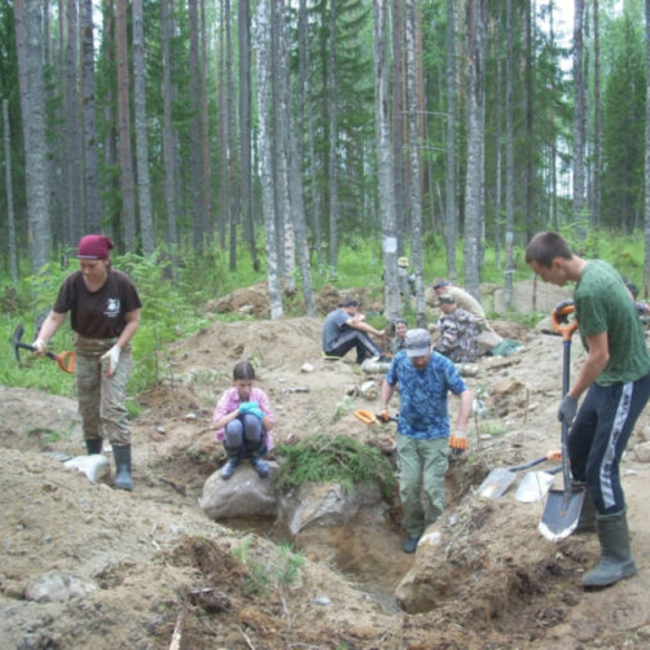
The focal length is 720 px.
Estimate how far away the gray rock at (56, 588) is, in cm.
360.4
